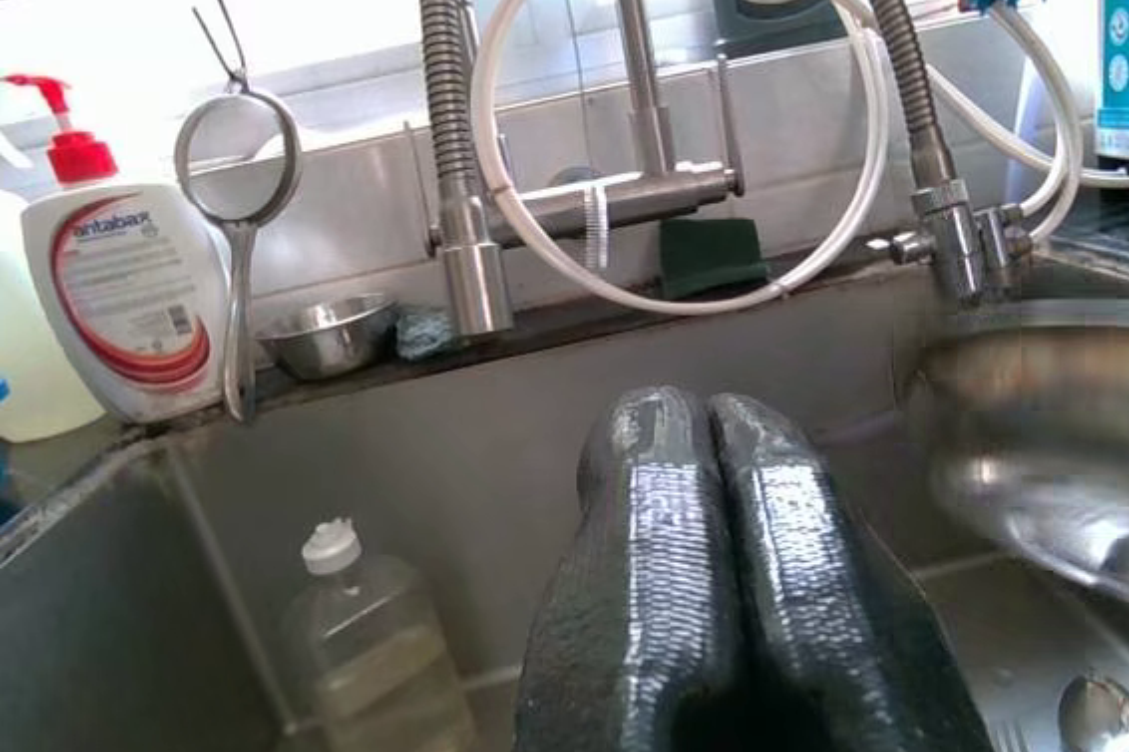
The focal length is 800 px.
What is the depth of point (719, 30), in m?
0.540
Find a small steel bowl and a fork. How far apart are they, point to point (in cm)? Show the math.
Small steel bowl: at (326, 340), depth ≈ 46.3 cm
Fork: at (1008, 737), depth ≈ 42.7 cm
Difference in the image plane ≈ 44.0 cm
Depth difference = 46.3 − 42.7 = 3.6 cm
Total distance = √(difference in the image plane² + depth difference²) = √(44.0² + 3.6²) = 44.1 cm
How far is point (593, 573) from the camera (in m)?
0.064
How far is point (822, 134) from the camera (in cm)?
50.6
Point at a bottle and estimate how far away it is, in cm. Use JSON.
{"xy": [379, 677], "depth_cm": 44.9}
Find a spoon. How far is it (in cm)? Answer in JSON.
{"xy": [1106, 733], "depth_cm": 39.1}
